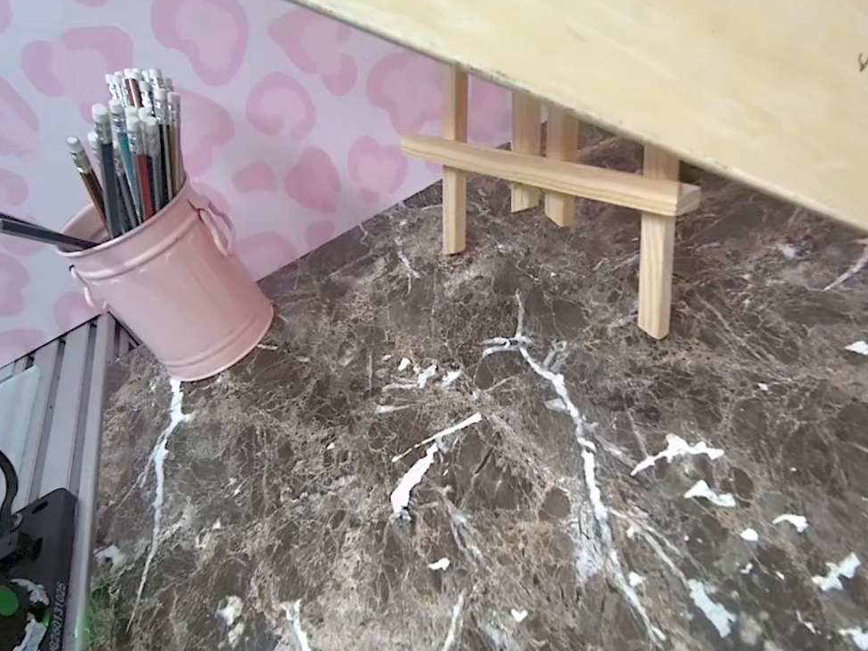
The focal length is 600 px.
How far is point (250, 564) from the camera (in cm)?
31.9
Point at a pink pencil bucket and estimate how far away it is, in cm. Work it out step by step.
Pixel: (164, 278)
Endpoints: (139, 226), (213, 374)
Size in the image = sqrt((213 - 139)**2 + (374 - 226)**2) = 165 px
True size ~ 11.3 cm
Depth = focal length * true size / size in the image = 600 * 11.3 / 165 = 41.1 cm
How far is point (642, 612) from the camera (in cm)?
24.5
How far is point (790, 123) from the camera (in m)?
0.222
